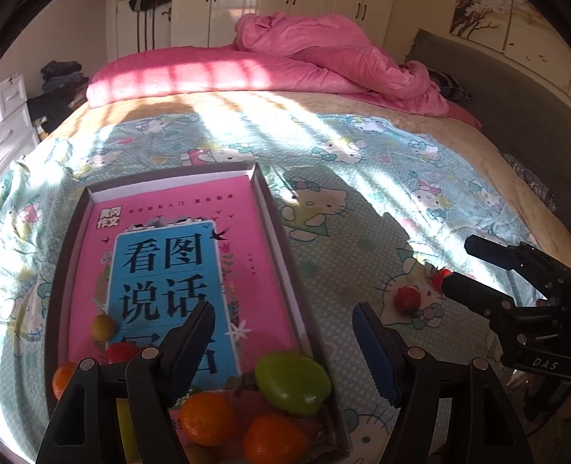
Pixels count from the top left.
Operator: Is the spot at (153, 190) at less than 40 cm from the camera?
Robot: Yes.
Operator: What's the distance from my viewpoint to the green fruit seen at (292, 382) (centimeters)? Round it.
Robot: 12 cm.
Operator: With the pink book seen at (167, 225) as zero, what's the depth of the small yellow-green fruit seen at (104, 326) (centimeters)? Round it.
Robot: -9 cm.
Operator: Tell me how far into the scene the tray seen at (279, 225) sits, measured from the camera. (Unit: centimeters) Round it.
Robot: 22 cm.
